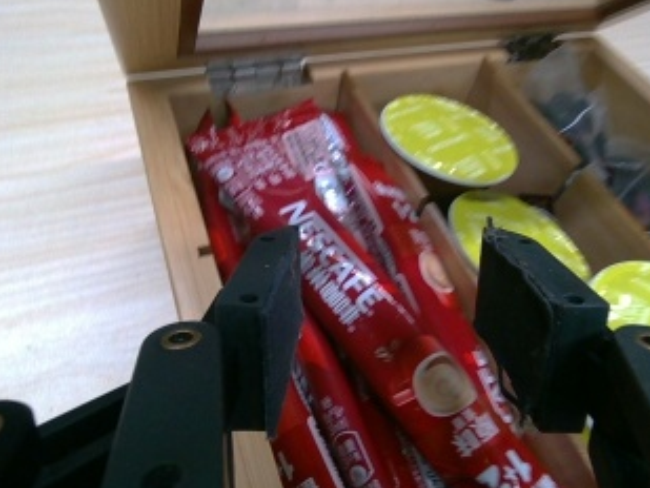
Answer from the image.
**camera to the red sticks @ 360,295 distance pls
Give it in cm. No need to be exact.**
12 cm

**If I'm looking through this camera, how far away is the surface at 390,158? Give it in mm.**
158 mm

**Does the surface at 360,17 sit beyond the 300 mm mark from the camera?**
no

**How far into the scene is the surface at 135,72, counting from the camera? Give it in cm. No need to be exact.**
16 cm

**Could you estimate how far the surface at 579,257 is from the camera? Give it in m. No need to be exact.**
0.15 m

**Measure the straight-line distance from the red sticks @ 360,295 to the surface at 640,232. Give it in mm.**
106 mm

